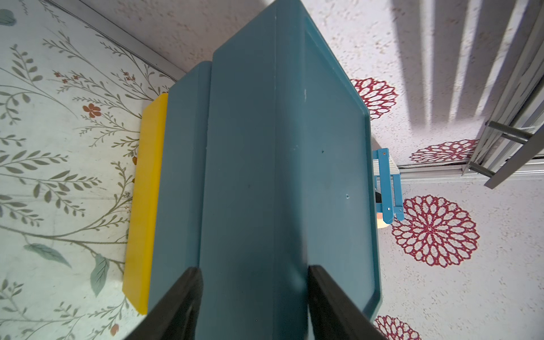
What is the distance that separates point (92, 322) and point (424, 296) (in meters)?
0.863

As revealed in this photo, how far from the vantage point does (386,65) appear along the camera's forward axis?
0.295 m

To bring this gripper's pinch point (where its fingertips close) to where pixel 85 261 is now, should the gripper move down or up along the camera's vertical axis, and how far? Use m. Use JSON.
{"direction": "down", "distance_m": 0.038}

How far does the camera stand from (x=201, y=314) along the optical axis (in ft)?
0.367

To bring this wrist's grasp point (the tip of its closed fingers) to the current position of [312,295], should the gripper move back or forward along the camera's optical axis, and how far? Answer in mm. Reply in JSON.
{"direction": "back", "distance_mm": 22}

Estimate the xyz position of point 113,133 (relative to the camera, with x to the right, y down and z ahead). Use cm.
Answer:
(-16.6, -3.7, 21.8)

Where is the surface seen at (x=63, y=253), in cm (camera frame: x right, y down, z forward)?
(-18.7, 7.7, 18.1)

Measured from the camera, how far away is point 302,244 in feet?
0.281

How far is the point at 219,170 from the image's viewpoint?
4.81 inches

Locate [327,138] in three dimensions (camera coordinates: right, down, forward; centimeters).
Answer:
(5.3, -2.1, 14.7)

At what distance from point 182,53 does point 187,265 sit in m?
0.282

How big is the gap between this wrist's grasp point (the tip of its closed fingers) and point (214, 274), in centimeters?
3.0

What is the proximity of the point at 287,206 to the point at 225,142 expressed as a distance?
0.060m

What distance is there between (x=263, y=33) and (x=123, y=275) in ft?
0.827

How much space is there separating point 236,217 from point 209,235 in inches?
1.06

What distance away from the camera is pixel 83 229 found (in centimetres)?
19.3

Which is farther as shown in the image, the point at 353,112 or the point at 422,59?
the point at 422,59

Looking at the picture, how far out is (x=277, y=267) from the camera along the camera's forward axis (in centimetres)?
8.2

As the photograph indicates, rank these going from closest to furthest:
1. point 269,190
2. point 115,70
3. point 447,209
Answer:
point 269,190
point 115,70
point 447,209

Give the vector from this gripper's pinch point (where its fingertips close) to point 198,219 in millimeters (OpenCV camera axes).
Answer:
(-42, -17, 37)

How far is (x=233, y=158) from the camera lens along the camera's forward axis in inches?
4.54

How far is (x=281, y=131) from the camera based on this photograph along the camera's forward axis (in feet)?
0.309

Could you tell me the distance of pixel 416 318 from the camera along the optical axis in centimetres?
61.4

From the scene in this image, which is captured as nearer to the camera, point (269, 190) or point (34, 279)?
point (269, 190)

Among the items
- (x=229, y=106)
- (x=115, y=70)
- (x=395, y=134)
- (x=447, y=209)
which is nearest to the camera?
(x=229, y=106)

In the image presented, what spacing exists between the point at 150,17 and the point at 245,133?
23.7 cm
